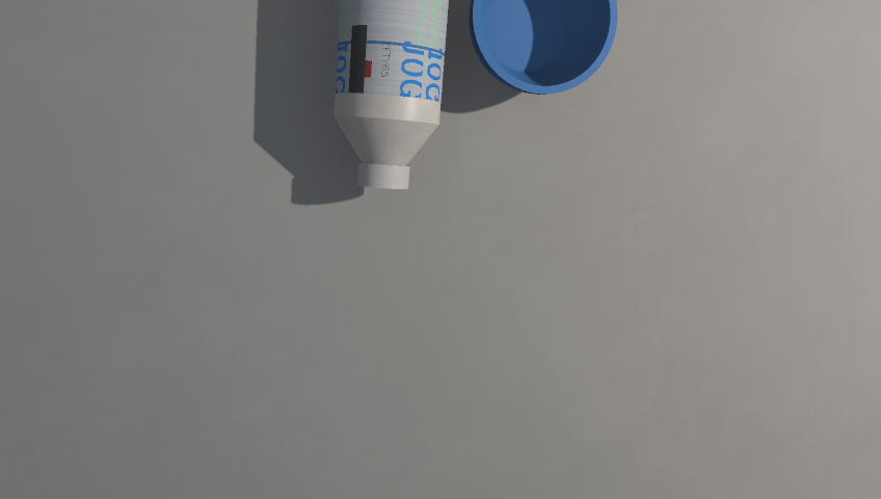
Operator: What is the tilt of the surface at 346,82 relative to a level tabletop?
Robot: 56°
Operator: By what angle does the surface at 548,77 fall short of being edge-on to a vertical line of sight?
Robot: 24°
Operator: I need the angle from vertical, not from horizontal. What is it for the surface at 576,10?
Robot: 30°
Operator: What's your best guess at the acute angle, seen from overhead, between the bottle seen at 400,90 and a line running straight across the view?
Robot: 86°
